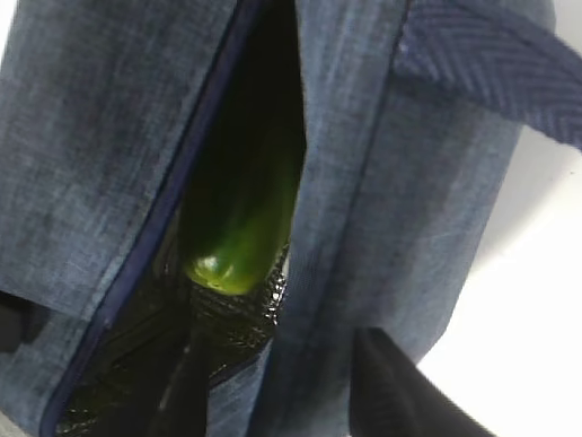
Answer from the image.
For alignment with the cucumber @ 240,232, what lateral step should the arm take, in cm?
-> Left 1.2 centimeters.
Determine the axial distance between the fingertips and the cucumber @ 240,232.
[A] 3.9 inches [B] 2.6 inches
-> A
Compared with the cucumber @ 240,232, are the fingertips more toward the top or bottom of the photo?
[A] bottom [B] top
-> A
